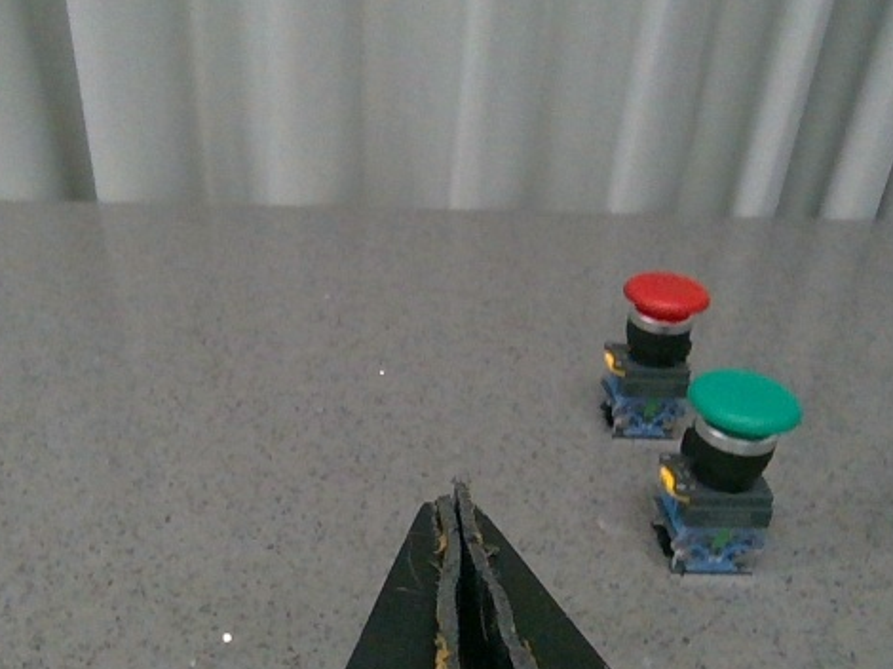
Straight-line distance, the green button at [745, 403] to the red cap at [662, 297] in metres?

0.089

Quick one: depth of the green button at [745, 403] in metres?

0.265

Grasp planning: width of the red cap at [662, 297] in metres?

0.036

Say the depth of the red cap at [662, 297]. I need it in metres.

0.343

